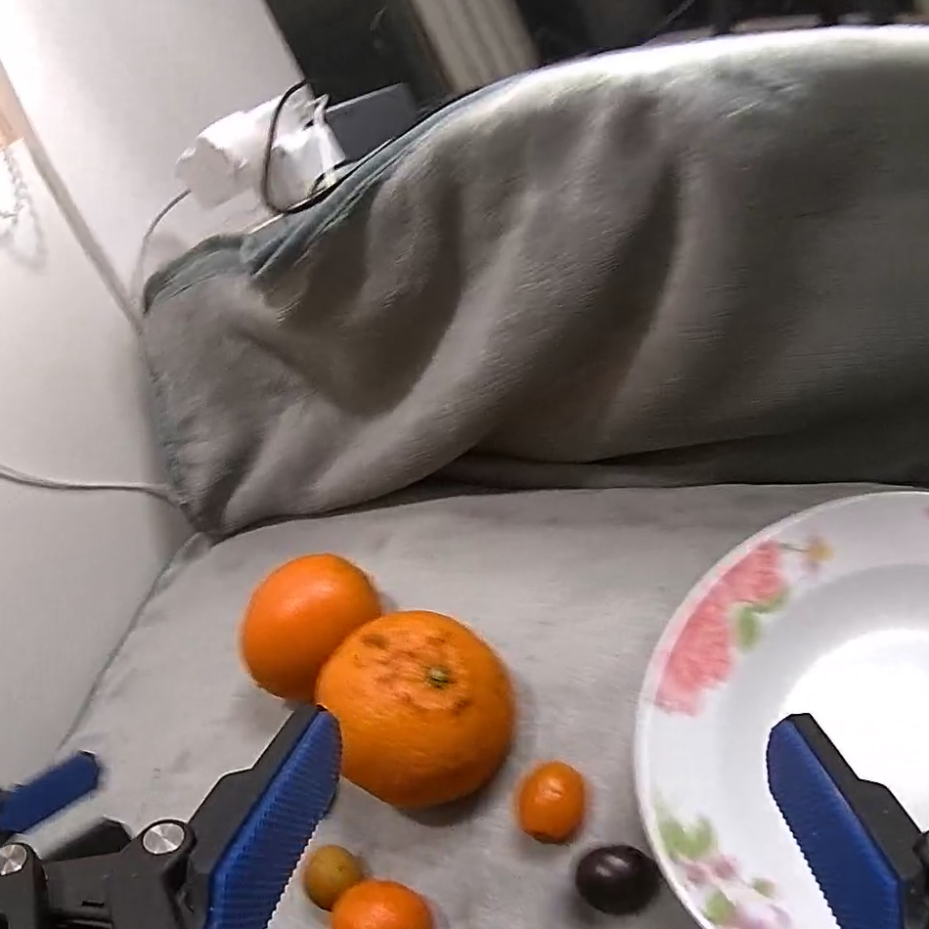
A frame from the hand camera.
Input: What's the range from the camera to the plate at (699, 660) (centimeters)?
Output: Its depth is about 20cm.
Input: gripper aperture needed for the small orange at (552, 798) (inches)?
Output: It's about 1in across.
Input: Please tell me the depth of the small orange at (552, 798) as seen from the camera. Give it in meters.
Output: 0.19m from the camera.
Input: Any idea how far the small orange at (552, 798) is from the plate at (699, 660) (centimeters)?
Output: Roughly 7cm in a straight line.
